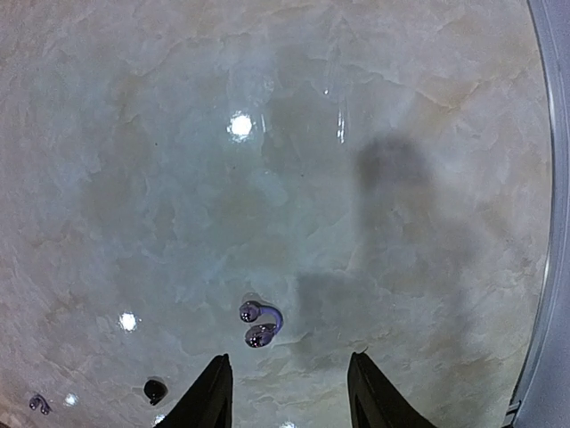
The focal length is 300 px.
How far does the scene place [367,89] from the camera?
6.25 inches

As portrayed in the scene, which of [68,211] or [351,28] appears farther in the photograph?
[68,211]

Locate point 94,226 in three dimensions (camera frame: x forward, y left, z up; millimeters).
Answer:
(189, 137, -9)

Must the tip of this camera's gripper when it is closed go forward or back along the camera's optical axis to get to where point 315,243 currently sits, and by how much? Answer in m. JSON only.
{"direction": "forward", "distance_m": 0.086}

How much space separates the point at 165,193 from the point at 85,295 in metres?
0.119

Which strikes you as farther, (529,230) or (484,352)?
(484,352)

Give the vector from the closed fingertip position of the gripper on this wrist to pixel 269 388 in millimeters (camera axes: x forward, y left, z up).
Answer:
(112, 14, -81)

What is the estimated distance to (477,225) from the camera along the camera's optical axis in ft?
0.555

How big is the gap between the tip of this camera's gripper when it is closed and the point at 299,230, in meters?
0.095

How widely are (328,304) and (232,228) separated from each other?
7.7 centimetres

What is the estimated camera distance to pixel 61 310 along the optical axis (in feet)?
0.687

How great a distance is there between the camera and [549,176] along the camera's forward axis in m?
0.158

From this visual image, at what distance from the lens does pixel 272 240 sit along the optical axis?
0.592 feet

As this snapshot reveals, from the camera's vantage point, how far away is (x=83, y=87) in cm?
16.9

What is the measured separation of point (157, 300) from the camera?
0.643 ft

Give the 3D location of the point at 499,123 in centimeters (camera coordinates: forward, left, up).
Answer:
(15.5, -13.6, 5.7)

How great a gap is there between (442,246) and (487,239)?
35 mm

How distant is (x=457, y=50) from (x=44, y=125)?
295mm

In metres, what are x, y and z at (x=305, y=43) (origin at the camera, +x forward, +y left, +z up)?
(0.156, -0.011, 0.097)

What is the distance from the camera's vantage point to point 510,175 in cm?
16.1

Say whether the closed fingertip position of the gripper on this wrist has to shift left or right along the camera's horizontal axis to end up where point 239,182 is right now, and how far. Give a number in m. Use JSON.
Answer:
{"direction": "left", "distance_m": 0.029}

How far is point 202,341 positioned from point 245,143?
0.141 meters

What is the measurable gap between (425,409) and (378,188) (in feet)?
0.642

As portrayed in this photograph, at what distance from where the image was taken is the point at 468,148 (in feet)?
0.526
